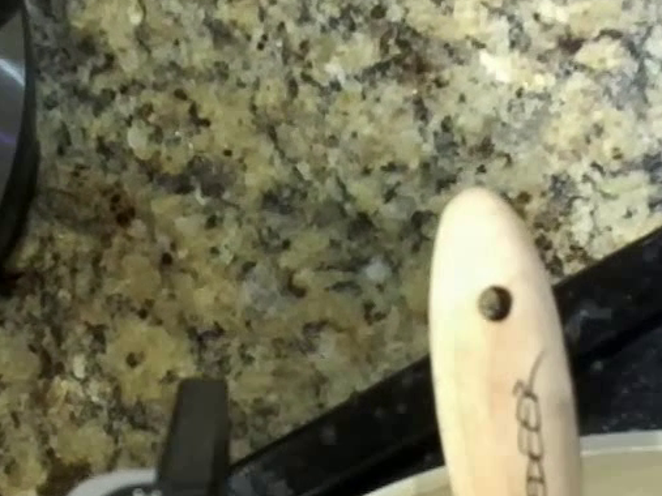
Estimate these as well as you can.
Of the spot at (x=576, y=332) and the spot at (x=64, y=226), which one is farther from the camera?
The spot at (x=64, y=226).
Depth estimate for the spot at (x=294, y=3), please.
~34.2 centimetres.
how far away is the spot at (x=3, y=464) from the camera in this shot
~32.0 centimetres.
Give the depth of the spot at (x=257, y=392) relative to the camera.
~30.9 centimetres.
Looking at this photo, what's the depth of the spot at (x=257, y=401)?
~30.9 centimetres.
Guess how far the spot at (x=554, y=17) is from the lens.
~32.3 centimetres.
